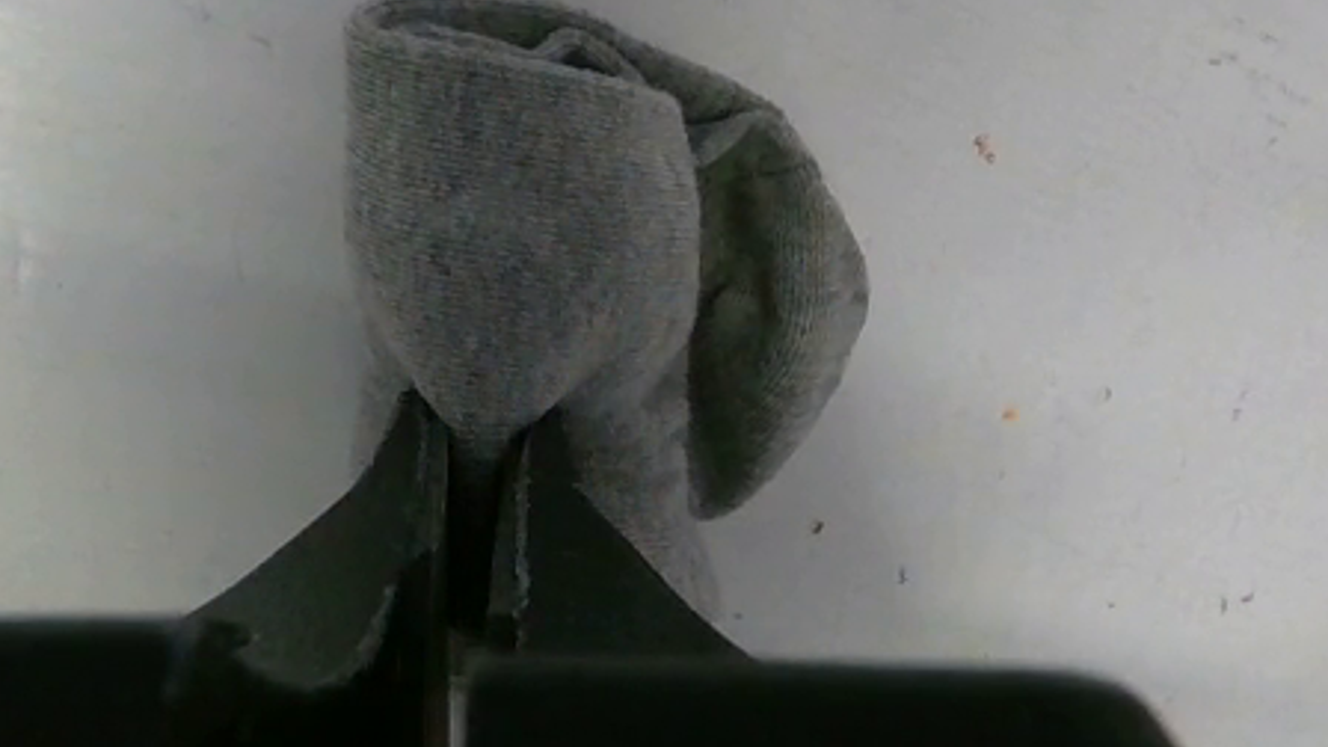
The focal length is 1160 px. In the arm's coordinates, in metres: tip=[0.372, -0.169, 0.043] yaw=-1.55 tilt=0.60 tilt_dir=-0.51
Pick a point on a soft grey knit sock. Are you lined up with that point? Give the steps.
Soft grey knit sock: at (600, 235)
Where the gripper would land, going straight down: (433, 323)
Offset right in the image ≈ 0.012 m
Offset up in the image ≈ 0.026 m
Image right, in the arm's axes = (cos(yaw), sin(yaw)) = (cos(-1.55), sin(-1.55)) = (0.021, -1.000)
Image up, in the arm's axes = (-sin(yaw), cos(yaw)) = (1.000, 0.021)
Move = offset right * image right + offset up * image up = 0.012 * (0.021, -1.000) + 0.026 * (1.000, 0.021) = (0.026, -0.011) m
New position = tip + move = (0.372, -0.169) + (0.026, -0.011) = (0.398, -0.180) m
Length of the move = sqrt(0.026^2 + (-0.011)^2) = 0.028 m
Lined up (within 0.02 m)? 0.028 >= 0.02, so no
